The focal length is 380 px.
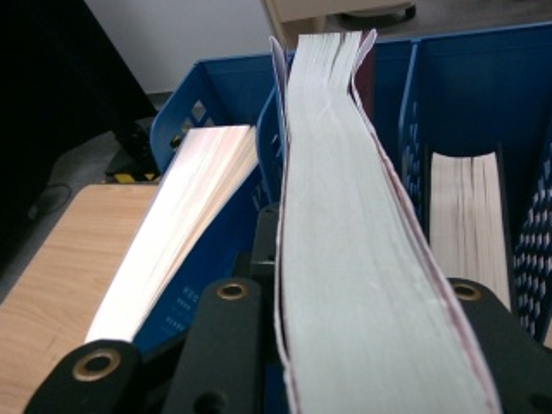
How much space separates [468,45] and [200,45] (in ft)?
5.273

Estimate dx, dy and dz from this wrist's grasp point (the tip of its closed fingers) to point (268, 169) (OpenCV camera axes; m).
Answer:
(-0.018, -0.032, 0.124)

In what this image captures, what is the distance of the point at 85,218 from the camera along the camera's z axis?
2.202 feet

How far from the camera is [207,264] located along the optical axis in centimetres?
23.8

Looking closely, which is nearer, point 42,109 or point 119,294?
point 119,294

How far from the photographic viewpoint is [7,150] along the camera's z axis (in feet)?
4.850

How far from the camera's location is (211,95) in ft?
1.021

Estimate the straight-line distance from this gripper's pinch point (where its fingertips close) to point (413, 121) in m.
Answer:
0.143

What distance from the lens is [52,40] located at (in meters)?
1.343

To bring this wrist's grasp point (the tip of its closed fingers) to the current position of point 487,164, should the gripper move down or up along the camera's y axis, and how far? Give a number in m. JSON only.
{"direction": "up", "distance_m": 0.035}

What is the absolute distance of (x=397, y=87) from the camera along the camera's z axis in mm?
253

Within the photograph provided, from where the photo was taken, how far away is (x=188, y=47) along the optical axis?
65.44 inches

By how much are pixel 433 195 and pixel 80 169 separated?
195.4cm

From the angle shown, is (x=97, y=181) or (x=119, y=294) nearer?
(x=119, y=294)

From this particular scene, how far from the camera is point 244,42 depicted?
5.188 feet

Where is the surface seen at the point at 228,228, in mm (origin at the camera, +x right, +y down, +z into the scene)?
(-31, 14, 246)

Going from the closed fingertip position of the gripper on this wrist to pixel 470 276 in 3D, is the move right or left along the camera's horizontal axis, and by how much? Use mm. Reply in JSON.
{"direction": "right", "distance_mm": 88}

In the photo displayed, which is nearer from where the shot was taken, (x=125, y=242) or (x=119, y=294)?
(x=119, y=294)

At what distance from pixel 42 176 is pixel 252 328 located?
1.902 metres

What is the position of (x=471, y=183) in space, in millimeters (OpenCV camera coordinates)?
(121, -14, 225)

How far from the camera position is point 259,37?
1546 mm

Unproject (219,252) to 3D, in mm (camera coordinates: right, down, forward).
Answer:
(-36, 30, 246)

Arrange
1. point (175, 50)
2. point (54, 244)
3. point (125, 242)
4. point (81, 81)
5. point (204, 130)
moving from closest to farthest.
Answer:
point (204, 130) < point (125, 242) < point (54, 244) < point (81, 81) < point (175, 50)

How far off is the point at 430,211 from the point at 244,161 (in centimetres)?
12.2

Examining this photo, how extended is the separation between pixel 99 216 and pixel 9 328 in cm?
20.9

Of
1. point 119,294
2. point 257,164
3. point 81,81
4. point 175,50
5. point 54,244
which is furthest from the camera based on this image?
point 175,50

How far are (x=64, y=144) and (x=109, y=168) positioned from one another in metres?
0.208
